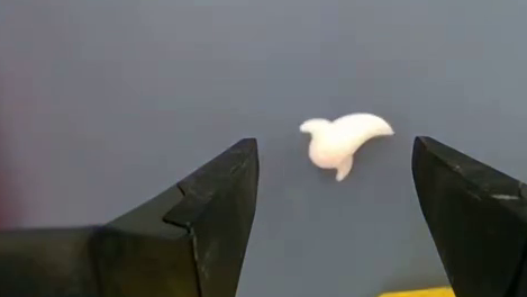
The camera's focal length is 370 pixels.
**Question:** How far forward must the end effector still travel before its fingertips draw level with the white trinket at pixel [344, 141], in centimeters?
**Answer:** 2.6 cm

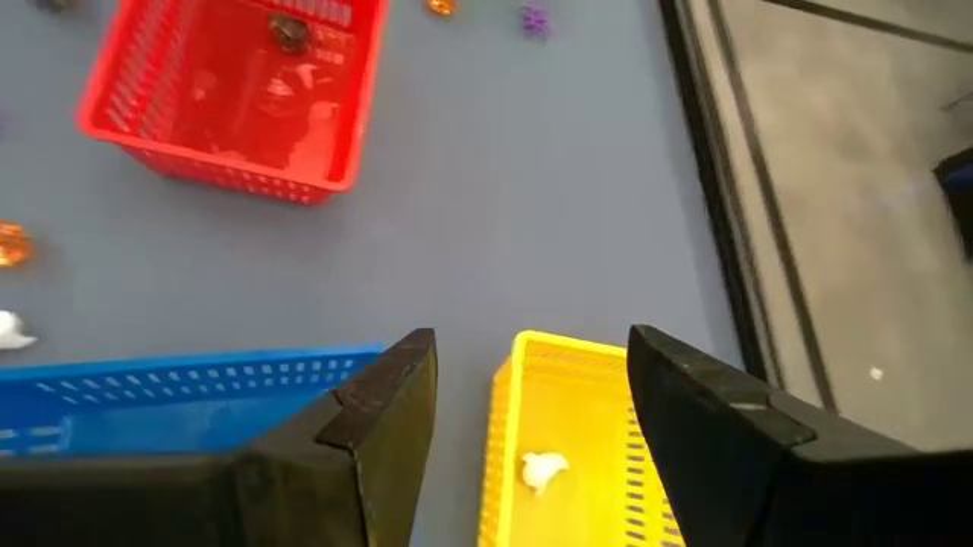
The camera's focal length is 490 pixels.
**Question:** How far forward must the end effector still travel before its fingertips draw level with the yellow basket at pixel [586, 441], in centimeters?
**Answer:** 15.1 cm

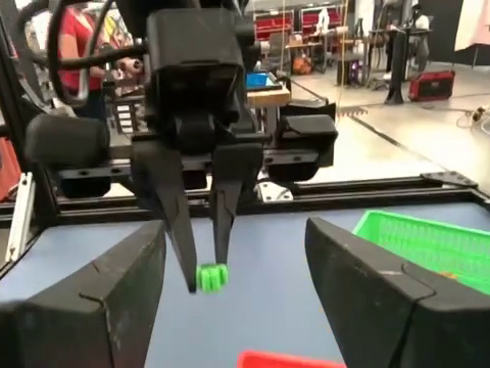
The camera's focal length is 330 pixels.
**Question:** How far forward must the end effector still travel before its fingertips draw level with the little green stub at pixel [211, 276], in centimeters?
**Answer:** 4.6 cm

